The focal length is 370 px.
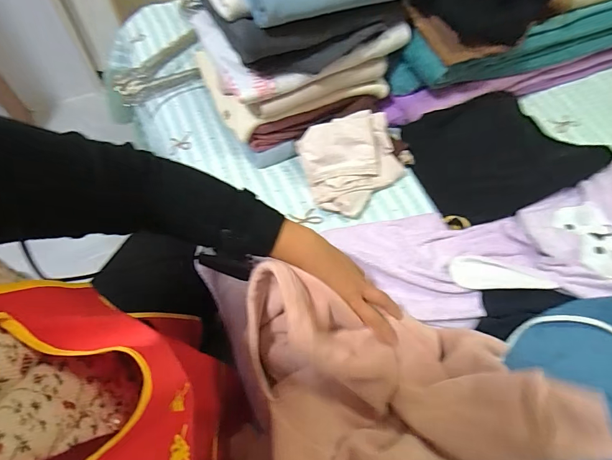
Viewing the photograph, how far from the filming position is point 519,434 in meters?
0.381

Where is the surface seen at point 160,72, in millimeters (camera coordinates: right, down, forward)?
(-315, -338, 806)

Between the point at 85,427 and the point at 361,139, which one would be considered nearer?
the point at 85,427

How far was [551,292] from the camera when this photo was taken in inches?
23.41

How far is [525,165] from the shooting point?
724mm

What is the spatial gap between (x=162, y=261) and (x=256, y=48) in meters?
0.499

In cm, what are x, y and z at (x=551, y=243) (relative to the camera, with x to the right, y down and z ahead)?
(39.2, 2.4, 62.8)

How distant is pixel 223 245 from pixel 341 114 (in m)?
0.406

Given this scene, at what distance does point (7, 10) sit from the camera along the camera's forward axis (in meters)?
1.270

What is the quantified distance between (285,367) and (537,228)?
481 millimetres

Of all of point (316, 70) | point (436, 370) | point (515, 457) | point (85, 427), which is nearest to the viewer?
point (85, 427)

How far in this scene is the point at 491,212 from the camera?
70.5 cm

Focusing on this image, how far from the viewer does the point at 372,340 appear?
0.487m

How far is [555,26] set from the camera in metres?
0.760

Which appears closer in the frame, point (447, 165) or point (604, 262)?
point (604, 262)

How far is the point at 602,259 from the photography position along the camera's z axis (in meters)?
0.610

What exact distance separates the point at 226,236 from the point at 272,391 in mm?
208

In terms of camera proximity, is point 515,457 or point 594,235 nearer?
point 515,457

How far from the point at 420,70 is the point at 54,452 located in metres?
0.735

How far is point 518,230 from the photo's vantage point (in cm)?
66.3

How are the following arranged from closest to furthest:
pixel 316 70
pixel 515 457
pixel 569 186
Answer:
1. pixel 515 457
2. pixel 316 70
3. pixel 569 186

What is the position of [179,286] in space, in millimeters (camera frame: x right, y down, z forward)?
(-297, 131, 849)

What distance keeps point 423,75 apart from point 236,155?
36.8 cm
